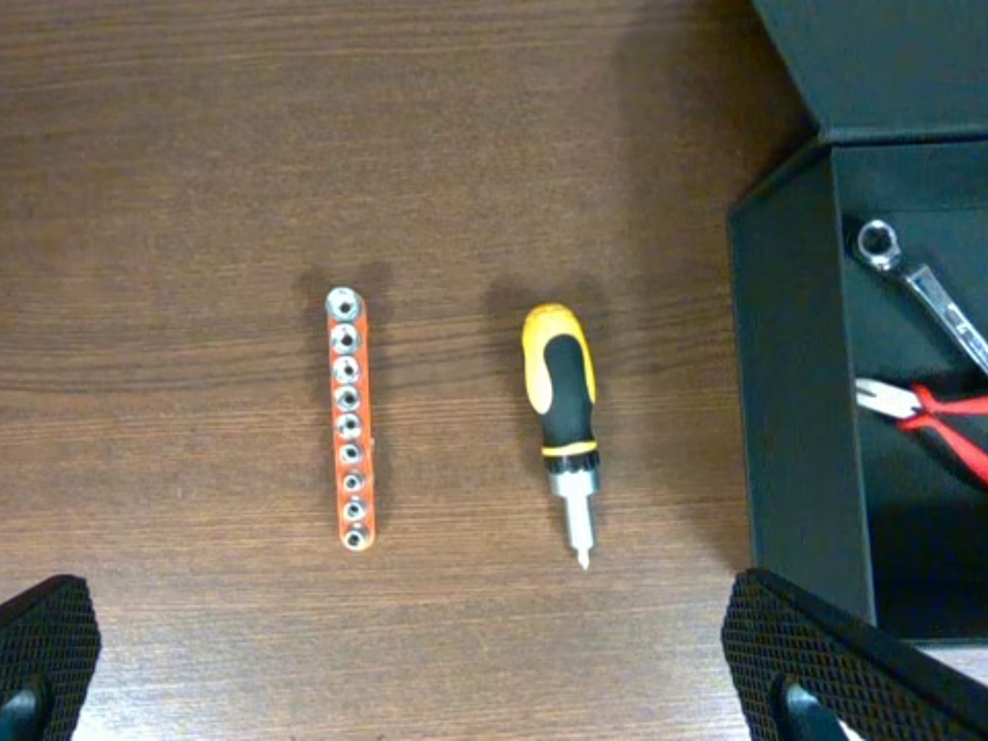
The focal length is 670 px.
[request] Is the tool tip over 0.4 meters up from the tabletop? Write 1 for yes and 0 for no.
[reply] 0
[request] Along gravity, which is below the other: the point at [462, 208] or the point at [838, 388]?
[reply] The point at [462, 208]
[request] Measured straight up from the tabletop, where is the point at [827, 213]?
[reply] 0.075 meters
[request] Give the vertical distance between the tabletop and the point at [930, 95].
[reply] 0.076 meters
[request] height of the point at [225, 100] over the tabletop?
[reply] 0.000 meters
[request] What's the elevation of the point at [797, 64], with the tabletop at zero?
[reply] 0.067 meters
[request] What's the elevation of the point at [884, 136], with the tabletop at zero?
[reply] 0.081 meters
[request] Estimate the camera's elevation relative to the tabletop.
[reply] 0.321 meters
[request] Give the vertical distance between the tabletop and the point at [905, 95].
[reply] 0.076 meters
